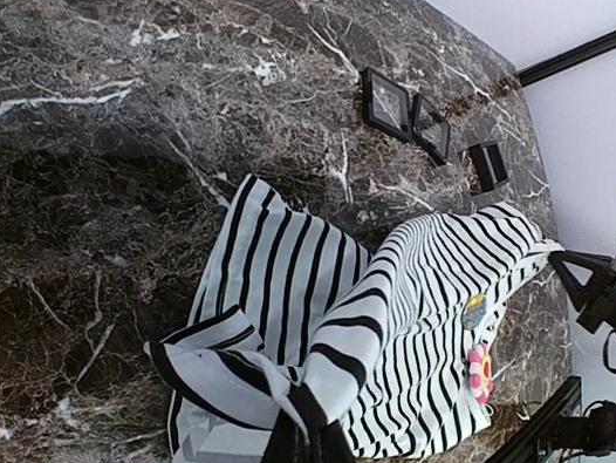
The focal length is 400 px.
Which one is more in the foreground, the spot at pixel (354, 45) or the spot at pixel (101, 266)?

The spot at pixel (101, 266).

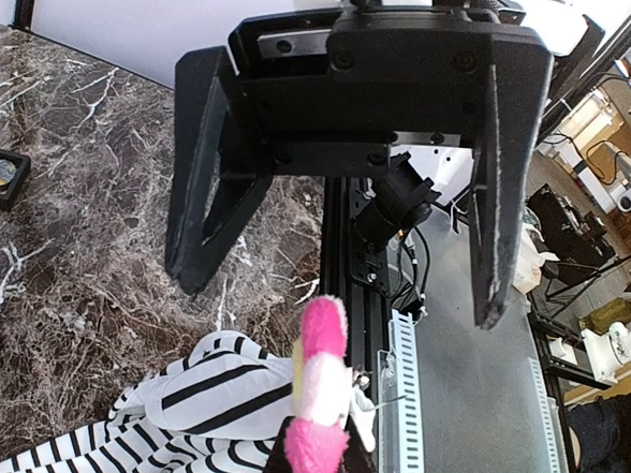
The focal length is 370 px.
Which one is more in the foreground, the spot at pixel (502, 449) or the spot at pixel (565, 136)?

The spot at pixel (502, 449).

